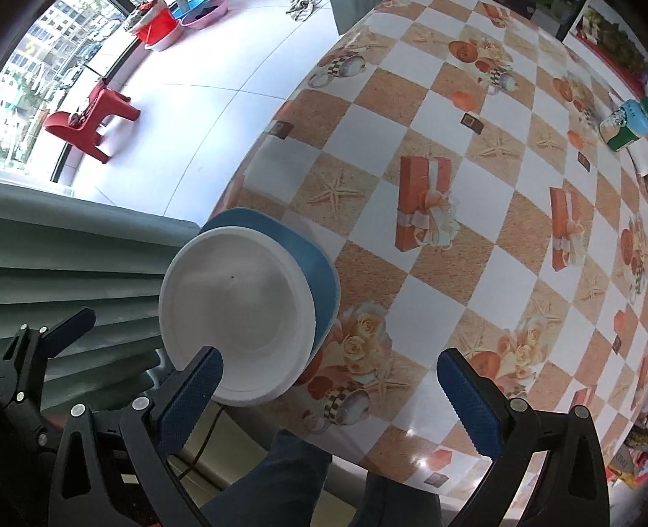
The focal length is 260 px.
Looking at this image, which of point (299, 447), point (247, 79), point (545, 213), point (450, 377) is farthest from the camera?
point (247, 79)

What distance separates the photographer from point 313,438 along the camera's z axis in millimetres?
217

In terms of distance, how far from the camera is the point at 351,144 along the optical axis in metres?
0.23

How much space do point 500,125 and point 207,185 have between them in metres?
0.93

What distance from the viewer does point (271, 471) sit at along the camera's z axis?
307 mm

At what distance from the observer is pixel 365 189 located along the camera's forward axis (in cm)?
22.4

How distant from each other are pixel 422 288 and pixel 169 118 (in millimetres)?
1338

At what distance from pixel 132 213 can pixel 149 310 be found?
1.038 feet

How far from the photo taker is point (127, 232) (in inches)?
19.54

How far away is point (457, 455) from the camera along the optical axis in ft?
0.61

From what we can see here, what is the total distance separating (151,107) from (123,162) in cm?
33.4

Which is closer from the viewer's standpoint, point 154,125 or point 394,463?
point 394,463

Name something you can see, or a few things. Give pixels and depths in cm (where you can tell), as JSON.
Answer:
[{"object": "bowl", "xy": [237, 319], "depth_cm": 21.3}, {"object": "green-labelled bottle", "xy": [626, 123]}]

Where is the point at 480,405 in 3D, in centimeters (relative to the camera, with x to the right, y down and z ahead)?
(5.1, 4.6, 6.4)

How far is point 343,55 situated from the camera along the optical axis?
23.2cm

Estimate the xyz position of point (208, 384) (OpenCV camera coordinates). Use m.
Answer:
(-0.049, 0.051, 0.094)

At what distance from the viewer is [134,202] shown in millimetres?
965

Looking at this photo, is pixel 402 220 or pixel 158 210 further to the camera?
pixel 158 210
